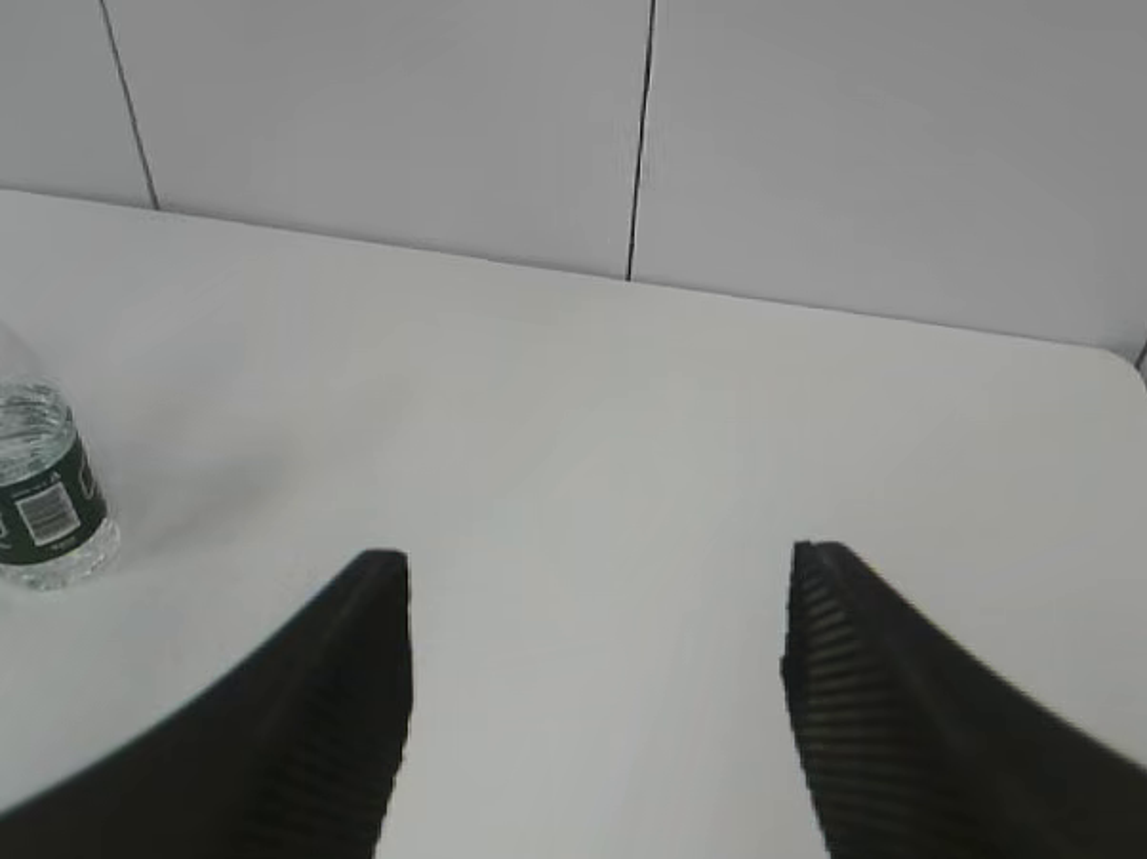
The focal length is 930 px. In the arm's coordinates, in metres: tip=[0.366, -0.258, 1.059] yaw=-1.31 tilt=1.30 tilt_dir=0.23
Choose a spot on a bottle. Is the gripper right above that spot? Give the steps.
Bottle: at (42, 486)
Spot straight below the gripper: below the image
Offset right in the image ≈ -0.231 m
Offset up in the image ≈ 0.248 m
Image right, in the arm's axes = (cos(yaw), sin(yaw)) = (cos(-1.31), sin(-1.31)) = (0.258, -0.966)
Image up, in the arm's axes = (-sin(yaw), cos(yaw)) = (0.966, 0.258)
Move = offset right · image right + offset up · image up = -0.231 · (0.258, -0.966) + 0.248 · (0.966, 0.258) = (0.180, 0.287) m
Goal = tip + move = (0.366, -0.258) + (0.180, 0.287) = (0.546, 0.029) m
Distance to move = √(0.180² + 0.287²) = 0.339 m
Lined up (within 0.02 m)? 0.339 ≥ 0.02, so no
